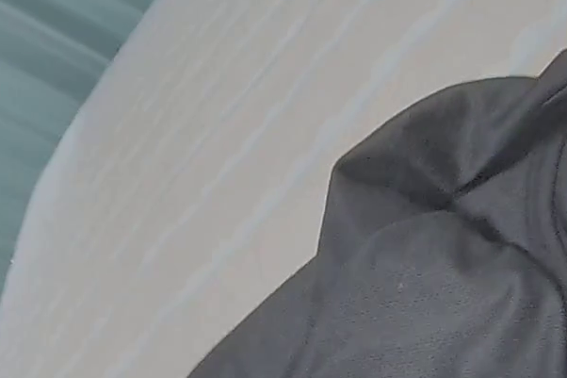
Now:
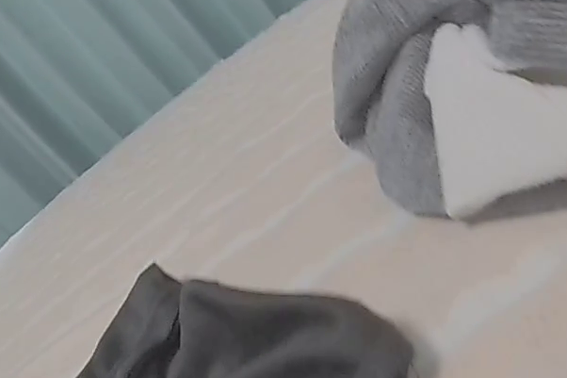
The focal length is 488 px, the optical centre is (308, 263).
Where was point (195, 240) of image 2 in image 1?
[317, 15]
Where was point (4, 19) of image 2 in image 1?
out of view
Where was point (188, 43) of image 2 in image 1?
out of view
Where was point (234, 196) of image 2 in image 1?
out of view
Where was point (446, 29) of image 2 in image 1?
out of view
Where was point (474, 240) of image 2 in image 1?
out of view
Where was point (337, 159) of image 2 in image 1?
out of view
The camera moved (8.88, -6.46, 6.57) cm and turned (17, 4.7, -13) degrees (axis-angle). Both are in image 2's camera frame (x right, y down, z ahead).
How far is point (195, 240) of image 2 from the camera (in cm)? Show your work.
Match in image 1: (317, 15)
Lens distortion: too large to triangulate
Depth by eye ≈ 34.5 cm
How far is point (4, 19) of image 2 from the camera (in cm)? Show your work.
Match in image 1: out of view, so can't triangulate
Depth by eye ≈ 115.0 cm
